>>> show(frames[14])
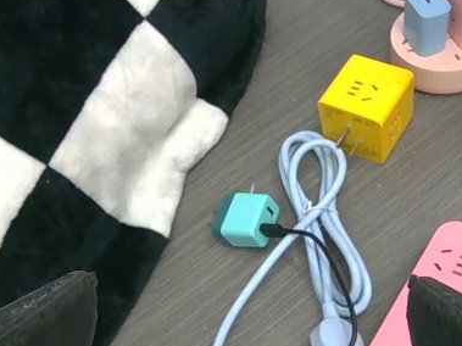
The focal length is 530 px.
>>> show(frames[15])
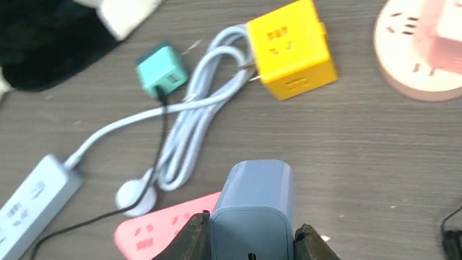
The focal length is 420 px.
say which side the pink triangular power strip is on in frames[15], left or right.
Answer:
Left
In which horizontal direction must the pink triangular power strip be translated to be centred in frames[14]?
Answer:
Left
